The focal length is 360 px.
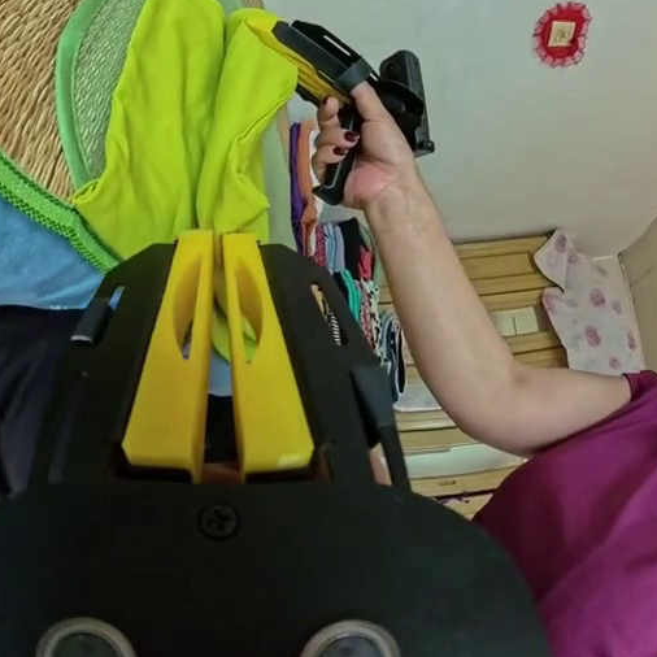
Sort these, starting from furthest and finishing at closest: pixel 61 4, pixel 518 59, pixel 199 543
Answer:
pixel 518 59 → pixel 61 4 → pixel 199 543

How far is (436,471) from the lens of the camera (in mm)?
2762

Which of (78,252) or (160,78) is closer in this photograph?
(78,252)

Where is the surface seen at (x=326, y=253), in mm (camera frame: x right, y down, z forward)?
(-5, -485, 2390)

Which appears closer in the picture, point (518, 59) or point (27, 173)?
point (27, 173)

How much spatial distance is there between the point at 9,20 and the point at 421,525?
295 mm

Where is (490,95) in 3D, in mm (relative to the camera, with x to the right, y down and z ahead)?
(935, -1126, 1610)

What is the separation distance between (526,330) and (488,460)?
102.1 cm

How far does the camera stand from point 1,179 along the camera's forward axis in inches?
5.02

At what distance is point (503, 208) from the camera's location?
8.603 feet

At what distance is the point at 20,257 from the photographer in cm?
17.8

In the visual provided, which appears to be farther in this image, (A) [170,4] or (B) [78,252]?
(A) [170,4]

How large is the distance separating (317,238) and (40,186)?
239.3 centimetres

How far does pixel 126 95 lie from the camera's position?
8.94 inches

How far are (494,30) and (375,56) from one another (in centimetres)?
58.4

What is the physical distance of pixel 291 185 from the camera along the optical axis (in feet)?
5.266

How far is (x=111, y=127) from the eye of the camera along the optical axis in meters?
0.215

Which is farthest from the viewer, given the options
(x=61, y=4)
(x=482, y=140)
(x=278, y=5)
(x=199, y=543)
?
(x=482, y=140)

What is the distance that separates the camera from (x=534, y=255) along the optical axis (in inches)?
112.03

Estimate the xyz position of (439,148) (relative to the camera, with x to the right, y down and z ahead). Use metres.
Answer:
(0.687, -0.971, 1.915)

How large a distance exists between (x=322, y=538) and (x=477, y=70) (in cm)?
202.1

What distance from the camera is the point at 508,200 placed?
253.2cm

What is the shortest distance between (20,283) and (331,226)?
7.987 feet
